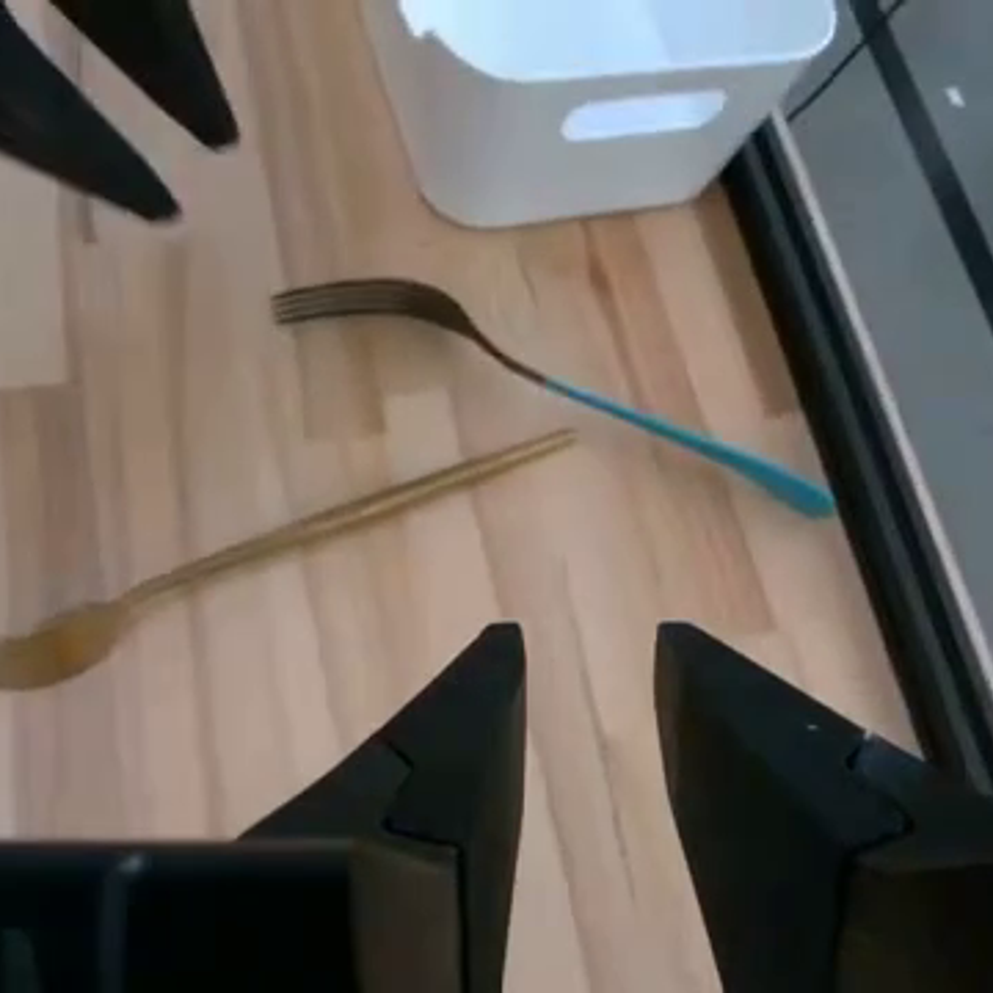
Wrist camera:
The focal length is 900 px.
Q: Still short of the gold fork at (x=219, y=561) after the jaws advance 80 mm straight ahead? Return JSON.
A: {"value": true}
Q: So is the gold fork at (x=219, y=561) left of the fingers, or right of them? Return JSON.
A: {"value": "left"}
